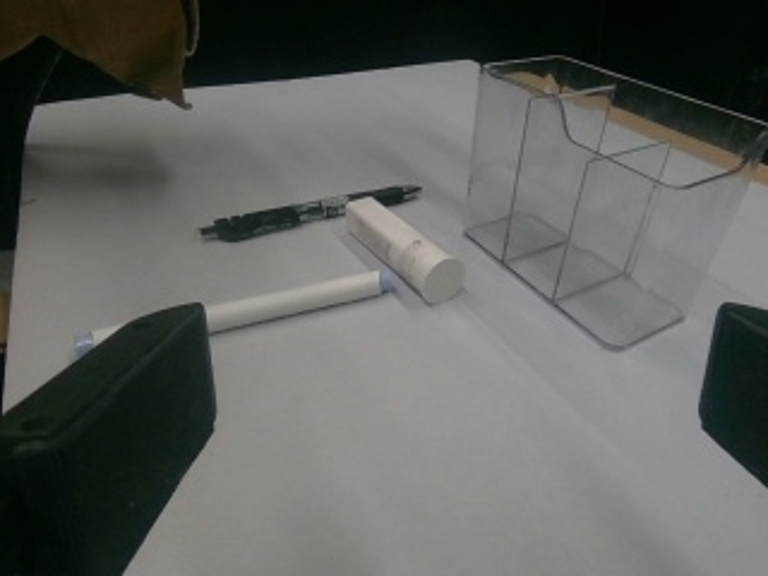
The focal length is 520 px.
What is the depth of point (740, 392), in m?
0.081
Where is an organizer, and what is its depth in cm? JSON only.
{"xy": [615, 164], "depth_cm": 21.3}
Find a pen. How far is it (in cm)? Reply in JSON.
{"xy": [243, 226], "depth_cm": 31.1}
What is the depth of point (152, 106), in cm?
49.1
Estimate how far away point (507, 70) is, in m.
0.283
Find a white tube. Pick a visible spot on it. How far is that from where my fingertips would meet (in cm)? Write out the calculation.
Where the fingertips would meet: pixel (442, 318), depth ≈ 11.2 cm
White tube: pixel (423, 265), depth ≈ 26.2 cm
Ahead = object depth - fingertip depth = 26.2 - 11.2 = 15.0 cm
Right of the fingertips ≈ 0.3 cm
Down from the fingertips ≈ -1.8 cm
Total distance = √(ahead² + right² + down²) = √(15.0² + 0.3² + (-1.8)²) = 15.1 cm
